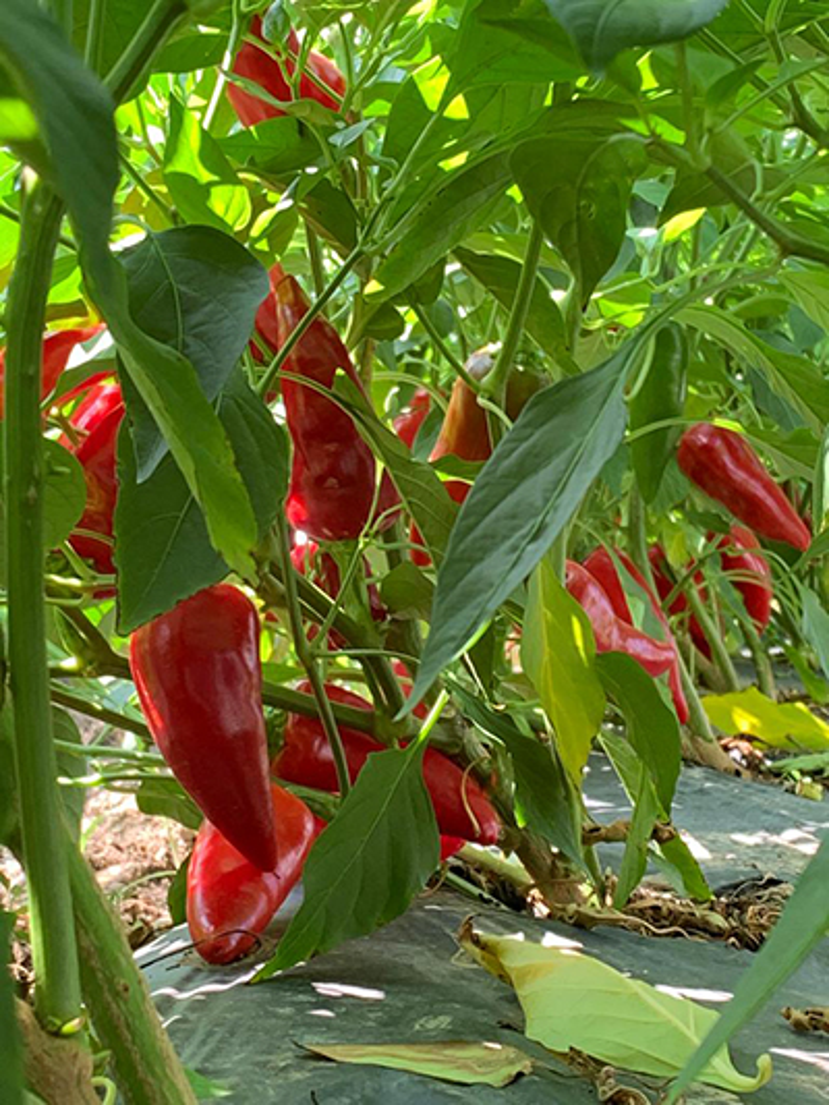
- the red pepper @ <212, 712> aperture needed: 4.6 cm
- nearer item, the broad green leaf @ <523, 504> vs the thick green stalk @ <517, 318>: the broad green leaf
- the broad green leaf @ <523, 504> length estimate: 12.9 cm
- the red pepper @ <212, 712> estimated length: 11.3 cm
- gripper opening for the thick green stalk @ <517, 318>: 0.7 cm
- the thick green stalk @ <517, 318> actual length: 8.3 cm
